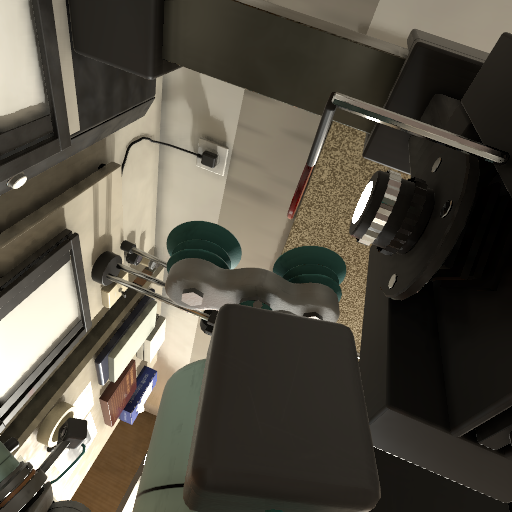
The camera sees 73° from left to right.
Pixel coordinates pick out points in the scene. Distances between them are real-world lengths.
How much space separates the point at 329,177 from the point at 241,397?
0.862 m

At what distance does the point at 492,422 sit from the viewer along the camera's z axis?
0.166 meters

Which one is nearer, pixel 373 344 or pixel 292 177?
pixel 373 344

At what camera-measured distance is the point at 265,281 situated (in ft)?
0.426

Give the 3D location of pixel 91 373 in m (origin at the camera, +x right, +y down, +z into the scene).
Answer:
(-0.476, 0.340, 1.004)

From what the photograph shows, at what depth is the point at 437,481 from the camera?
1.759 ft

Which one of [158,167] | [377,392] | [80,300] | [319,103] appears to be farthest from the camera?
[158,167]

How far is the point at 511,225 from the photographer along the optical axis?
0.616ft

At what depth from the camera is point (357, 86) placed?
418 mm

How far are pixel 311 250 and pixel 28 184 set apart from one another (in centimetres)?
60.6

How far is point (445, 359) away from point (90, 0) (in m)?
0.538

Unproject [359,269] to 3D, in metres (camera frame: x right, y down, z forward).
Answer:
(0.303, 0.040, 1.016)

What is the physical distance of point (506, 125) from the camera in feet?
0.562

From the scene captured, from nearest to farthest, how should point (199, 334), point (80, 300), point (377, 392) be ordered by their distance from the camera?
point (377, 392) → point (80, 300) → point (199, 334)

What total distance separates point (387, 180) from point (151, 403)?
2.219 m

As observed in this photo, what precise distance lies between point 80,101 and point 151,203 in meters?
0.556

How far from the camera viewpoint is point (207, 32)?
43.2 cm

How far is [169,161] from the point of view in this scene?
39.47 inches

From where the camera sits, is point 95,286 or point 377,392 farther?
point 95,286

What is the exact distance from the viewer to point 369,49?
392 millimetres

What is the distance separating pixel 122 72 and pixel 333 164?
0.498 meters

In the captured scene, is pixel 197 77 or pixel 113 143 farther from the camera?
pixel 197 77

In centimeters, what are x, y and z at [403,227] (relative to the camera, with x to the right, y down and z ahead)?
(8.3, -1.6, 19.6)
